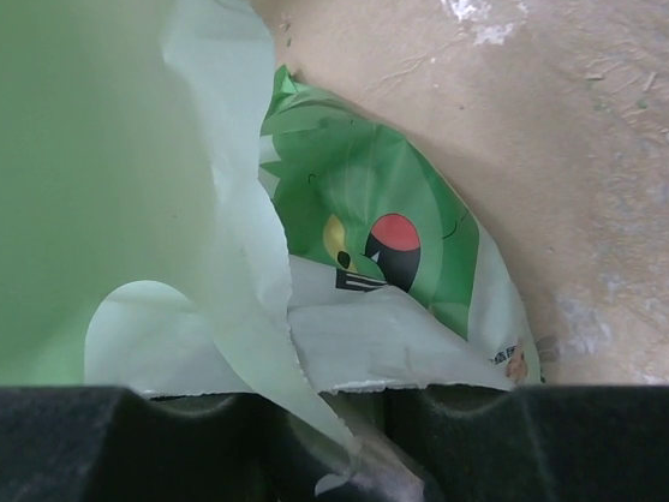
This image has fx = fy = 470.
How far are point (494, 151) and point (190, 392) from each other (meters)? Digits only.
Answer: 0.185
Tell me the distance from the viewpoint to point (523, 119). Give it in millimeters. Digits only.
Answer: 208
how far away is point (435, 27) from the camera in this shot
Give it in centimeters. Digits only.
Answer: 22.2
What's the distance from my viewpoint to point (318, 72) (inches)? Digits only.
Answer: 10.5
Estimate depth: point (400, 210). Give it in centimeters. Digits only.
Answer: 15.3
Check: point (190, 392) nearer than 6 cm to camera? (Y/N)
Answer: N
